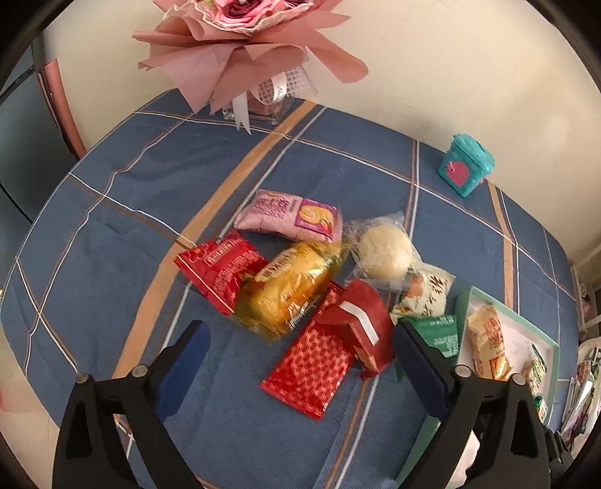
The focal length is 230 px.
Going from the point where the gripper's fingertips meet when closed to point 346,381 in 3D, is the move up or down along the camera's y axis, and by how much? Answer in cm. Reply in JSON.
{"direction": "down", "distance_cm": 7.5}

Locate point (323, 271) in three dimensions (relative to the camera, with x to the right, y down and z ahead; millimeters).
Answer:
(21, 11, 193)

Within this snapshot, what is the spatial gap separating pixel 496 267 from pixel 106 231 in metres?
0.555

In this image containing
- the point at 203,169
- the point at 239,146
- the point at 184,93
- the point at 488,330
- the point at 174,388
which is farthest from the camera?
the point at 239,146

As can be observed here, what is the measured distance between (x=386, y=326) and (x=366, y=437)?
10.9 centimetres

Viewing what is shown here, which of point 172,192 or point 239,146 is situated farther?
point 239,146

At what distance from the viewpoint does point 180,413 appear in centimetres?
15.1

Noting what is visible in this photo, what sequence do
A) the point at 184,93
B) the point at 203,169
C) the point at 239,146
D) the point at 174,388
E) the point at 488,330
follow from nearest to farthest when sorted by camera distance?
1. the point at 174,388
2. the point at 488,330
3. the point at 184,93
4. the point at 203,169
5. the point at 239,146

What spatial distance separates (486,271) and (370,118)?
13.88 inches

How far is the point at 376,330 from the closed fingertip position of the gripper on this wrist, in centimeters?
7.7

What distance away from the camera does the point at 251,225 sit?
21.5cm

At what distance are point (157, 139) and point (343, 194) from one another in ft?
1.100

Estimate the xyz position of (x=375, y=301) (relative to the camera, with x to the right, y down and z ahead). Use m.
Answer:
(0.062, 0.034, 0.176)

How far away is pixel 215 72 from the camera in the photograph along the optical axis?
0.666ft

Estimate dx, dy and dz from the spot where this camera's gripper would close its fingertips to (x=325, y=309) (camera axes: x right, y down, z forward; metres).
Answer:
(0.022, 0.008, 0.058)

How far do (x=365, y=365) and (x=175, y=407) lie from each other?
0.156 m

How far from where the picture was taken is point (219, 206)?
9.90 inches

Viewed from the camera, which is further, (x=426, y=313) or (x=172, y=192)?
(x=172, y=192)

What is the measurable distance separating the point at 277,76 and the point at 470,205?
1.171 ft

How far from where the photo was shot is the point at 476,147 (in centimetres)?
26.0

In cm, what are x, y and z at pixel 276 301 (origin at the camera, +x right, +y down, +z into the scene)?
(-1.7, 3.2, 16.8)

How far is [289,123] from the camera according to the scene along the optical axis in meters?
0.347

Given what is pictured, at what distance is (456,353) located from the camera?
0.169 m

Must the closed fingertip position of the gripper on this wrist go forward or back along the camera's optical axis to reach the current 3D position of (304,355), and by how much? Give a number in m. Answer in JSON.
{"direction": "forward", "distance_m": 0.052}

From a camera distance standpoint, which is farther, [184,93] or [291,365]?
[184,93]

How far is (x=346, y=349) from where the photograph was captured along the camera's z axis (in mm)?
187

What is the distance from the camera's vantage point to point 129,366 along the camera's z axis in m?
0.161
